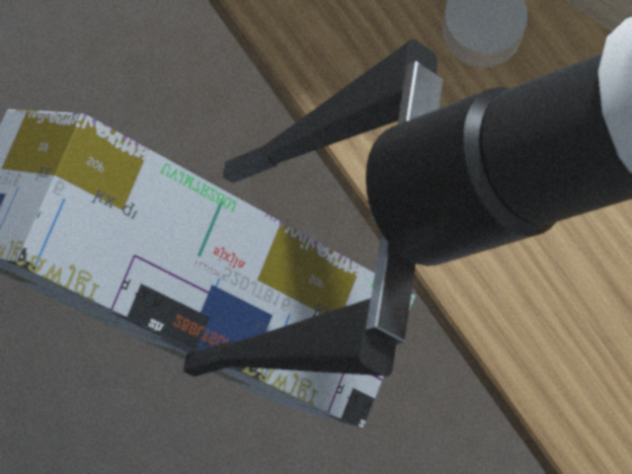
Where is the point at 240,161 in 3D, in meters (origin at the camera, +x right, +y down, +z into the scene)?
(-0.034, -0.034, 0.786)

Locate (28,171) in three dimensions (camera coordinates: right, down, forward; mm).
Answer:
(-119, -27, 724)

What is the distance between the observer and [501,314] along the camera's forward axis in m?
0.899

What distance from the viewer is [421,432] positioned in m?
1.642

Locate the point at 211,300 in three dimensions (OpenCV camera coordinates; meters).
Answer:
(-0.045, 0.027, 0.752)

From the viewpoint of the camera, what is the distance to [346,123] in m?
0.734

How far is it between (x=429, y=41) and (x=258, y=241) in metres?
0.225

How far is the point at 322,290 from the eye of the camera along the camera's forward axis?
2.579ft

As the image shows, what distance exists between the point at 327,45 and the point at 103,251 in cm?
26.4

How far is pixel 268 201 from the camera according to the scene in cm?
170.5

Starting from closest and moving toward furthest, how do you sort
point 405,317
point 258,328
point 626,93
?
1. point 626,93
2. point 405,317
3. point 258,328

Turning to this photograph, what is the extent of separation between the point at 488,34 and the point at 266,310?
0.768 feet

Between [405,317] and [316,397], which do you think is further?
[316,397]

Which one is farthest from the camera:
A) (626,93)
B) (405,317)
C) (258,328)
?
(258,328)

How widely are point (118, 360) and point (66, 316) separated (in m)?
0.067

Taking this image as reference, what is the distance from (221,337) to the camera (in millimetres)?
757

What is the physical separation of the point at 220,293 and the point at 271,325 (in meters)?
0.031

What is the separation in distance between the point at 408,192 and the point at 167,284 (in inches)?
5.39

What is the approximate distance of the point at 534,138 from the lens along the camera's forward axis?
0.609 meters

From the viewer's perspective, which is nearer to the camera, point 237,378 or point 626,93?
point 626,93

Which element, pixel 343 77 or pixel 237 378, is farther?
pixel 343 77

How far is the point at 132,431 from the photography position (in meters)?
1.641

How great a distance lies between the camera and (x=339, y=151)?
3.030 feet
